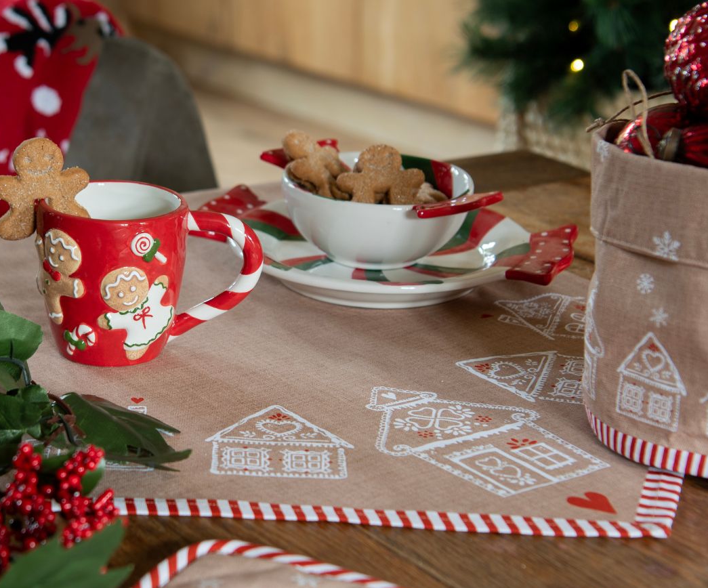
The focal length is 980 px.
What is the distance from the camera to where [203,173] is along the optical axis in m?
1.47

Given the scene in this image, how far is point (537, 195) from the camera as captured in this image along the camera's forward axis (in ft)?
3.49

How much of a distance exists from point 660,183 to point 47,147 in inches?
14.3

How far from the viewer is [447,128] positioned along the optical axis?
3.52 metres

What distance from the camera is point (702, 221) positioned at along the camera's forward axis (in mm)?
482

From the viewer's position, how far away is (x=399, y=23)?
3.43m

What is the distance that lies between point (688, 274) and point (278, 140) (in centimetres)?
337

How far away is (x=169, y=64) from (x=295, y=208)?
73cm

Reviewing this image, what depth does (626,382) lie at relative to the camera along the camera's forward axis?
0.53m

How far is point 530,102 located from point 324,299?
1.65 m

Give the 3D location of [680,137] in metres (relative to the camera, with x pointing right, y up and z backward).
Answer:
(0.17, 0.08, -0.51)

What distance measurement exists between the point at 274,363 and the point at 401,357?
0.28 ft

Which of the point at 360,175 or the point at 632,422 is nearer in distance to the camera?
the point at 632,422

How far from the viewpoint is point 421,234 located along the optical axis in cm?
75

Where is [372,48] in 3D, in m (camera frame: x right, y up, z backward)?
(0.07, 0.89, -3.56)

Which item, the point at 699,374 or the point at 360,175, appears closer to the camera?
the point at 699,374

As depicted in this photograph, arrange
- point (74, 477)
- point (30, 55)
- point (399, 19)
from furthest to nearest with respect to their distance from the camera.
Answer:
point (399, 19) > point (30, 55) > point (74, 477)

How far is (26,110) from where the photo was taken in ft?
4.53

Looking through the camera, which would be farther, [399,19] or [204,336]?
[399,19]

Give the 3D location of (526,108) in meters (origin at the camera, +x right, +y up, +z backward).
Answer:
(0.40, 0.43, -2.31)

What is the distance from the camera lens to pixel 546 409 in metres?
0.61

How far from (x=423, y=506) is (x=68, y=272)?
0.87 feet

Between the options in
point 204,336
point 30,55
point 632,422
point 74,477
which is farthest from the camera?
point 30,55
